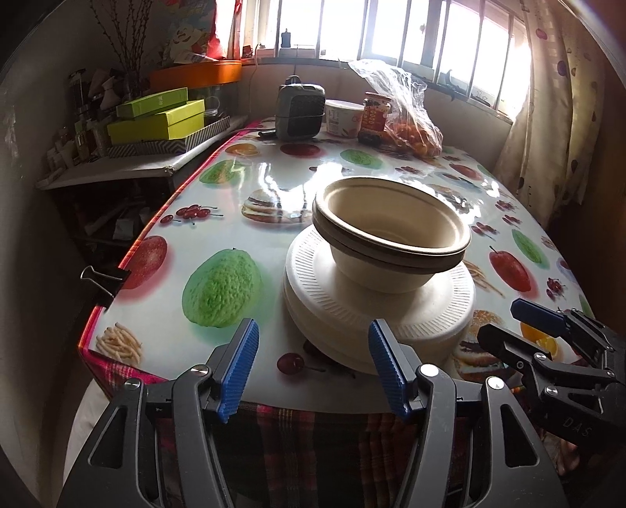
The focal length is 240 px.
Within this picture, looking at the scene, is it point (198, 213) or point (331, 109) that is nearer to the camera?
point (198, 213)

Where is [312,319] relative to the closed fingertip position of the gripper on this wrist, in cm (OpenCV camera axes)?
(0.1, 0.4, 3.2)

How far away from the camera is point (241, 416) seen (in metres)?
0.14

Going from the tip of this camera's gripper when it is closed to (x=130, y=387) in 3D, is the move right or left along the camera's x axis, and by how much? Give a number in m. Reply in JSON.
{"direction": "left", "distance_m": 0.065}

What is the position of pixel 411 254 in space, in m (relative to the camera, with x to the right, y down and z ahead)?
(0.059, -0.005, 0.134)

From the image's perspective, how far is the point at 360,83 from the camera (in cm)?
63.8

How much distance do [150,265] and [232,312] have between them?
11.5 cm

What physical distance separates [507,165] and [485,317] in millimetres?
841

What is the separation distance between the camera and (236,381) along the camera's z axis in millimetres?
82

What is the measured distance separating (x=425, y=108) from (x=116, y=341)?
0.97 meters

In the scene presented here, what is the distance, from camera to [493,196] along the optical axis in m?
0.43

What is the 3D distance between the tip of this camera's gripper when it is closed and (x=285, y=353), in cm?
5.4

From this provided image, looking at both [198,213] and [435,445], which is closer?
[435,445]

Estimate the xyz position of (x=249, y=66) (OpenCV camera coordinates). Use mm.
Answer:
(-211, -674, 601)

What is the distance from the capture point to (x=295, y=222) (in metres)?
0.28

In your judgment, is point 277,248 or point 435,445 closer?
point 435,445

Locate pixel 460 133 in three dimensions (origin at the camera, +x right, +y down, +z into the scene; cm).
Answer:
(55.6, -48.1, 67.3)

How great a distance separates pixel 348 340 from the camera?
5.92 inches

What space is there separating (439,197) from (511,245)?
159 millimetres

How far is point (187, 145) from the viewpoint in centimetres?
44.4

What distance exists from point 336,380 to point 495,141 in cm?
103.7

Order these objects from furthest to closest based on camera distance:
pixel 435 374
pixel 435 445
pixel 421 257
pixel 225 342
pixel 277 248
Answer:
pixel 277 248 > pixel 225 342 > pixel 421 257 > pixel 435 374 > pixel 435 445

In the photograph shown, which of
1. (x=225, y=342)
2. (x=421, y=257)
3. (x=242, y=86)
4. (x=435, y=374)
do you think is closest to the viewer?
(x=435, y=374)

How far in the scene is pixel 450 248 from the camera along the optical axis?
0.452 feet

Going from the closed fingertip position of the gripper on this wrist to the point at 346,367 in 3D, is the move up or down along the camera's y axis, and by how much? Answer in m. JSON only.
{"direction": "down", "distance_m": 0.043}

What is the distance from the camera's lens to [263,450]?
12.8 cm

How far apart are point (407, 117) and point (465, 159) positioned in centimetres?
25.1
